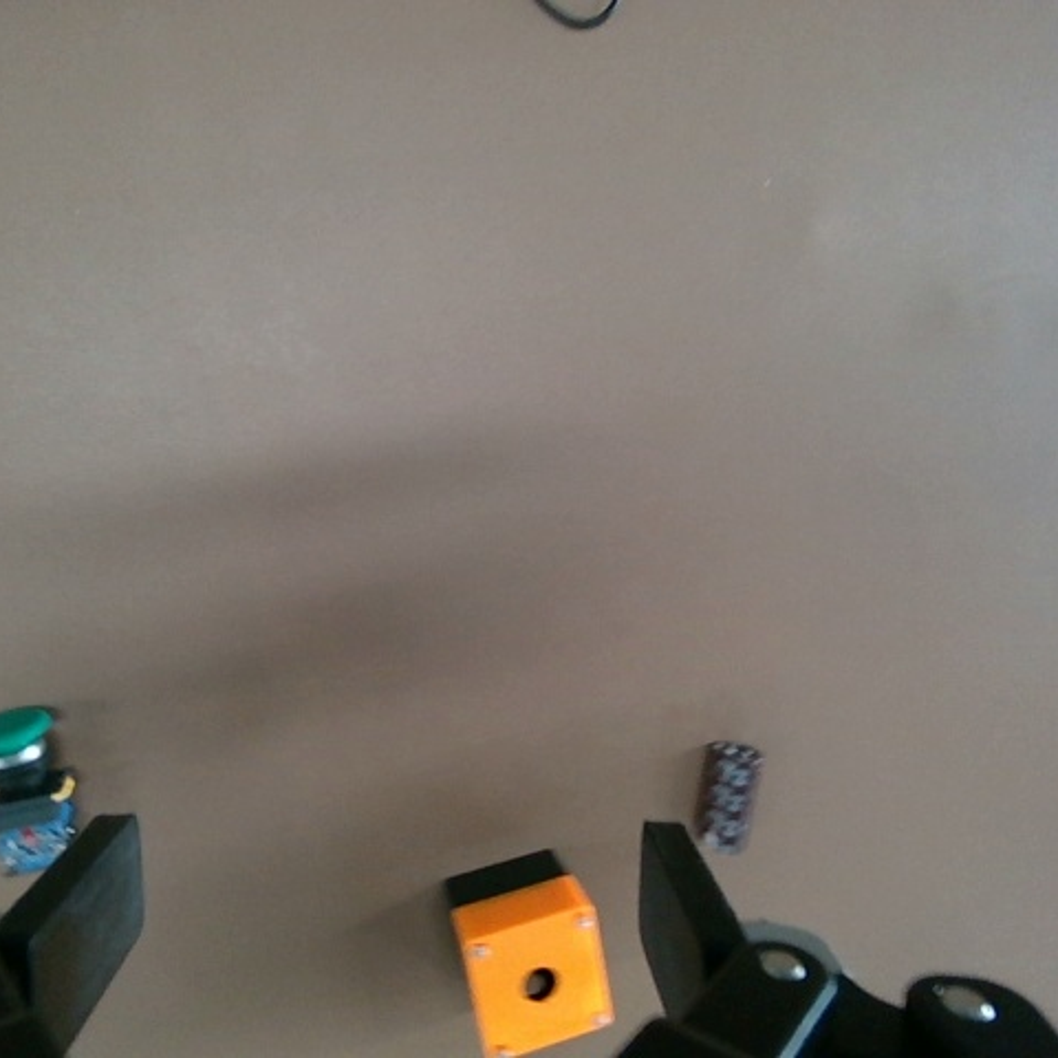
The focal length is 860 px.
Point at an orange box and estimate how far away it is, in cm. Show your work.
Location: (532, 966)
Endpoints: (465, 970), (600, 938)
Size in the image = sqrt((600 - 465)^2 + (970 - 938)^2) = 139 px
Physical size ≈ 7.7 cm
Depth = focal length * physical size / size in the image = 860 * 7.7 / 139 = 47.6 cm
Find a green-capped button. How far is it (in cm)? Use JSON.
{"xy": [18, 772], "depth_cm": 42.2}
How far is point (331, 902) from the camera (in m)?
0.500
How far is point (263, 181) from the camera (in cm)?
43.1
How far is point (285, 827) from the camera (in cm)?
48.7
